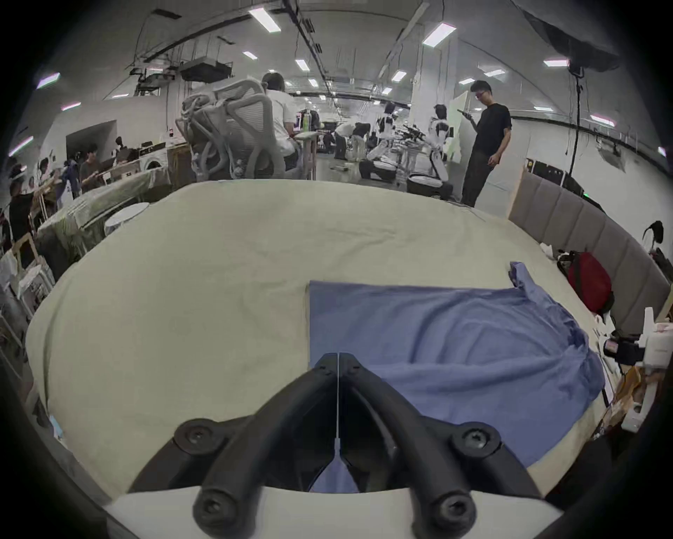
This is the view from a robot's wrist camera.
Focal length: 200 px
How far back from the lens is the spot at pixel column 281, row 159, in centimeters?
105.3 cm
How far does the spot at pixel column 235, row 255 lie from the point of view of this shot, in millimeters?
364 mm
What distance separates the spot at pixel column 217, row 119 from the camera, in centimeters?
77.5 cm
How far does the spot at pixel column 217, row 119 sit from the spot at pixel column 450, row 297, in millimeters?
1332 mm
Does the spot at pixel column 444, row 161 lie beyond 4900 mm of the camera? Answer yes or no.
no
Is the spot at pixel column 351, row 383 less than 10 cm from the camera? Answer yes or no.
yes
